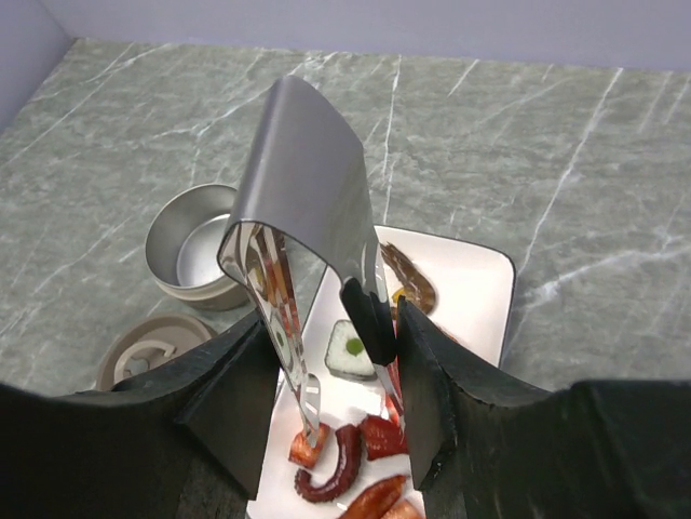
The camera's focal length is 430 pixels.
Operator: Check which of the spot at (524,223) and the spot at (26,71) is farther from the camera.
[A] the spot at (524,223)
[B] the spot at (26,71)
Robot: [B] the spot at (26,71)
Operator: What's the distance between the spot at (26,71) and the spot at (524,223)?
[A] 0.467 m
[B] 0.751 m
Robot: [B] 0.751 m
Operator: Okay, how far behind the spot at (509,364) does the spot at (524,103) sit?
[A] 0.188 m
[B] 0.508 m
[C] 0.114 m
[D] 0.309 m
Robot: [C] 0.114 m
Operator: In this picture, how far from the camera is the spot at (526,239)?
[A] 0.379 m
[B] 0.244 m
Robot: [A] 0.379 m
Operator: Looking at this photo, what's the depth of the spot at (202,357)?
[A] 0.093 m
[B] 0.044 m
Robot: [A] 0.093 m
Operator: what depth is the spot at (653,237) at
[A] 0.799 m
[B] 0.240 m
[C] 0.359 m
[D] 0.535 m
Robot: [C] 0.359 m
